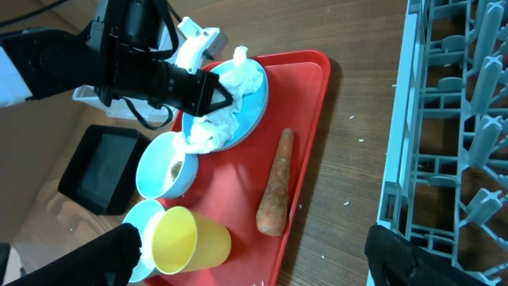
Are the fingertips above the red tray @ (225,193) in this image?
no

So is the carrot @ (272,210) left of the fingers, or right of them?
right

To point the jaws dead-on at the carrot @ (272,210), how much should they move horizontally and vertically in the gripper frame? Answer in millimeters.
24 mm to the right; 128 mm down

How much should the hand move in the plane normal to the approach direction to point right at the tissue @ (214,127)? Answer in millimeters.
57 mm to the left; 70 mm down

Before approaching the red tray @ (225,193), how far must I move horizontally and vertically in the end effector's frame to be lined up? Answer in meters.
0.042 m to the left; 0.162 m down

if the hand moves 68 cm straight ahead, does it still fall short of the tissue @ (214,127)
no

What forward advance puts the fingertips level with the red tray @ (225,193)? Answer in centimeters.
around 25.3 cm

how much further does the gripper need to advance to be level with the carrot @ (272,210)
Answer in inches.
around 6.7 in

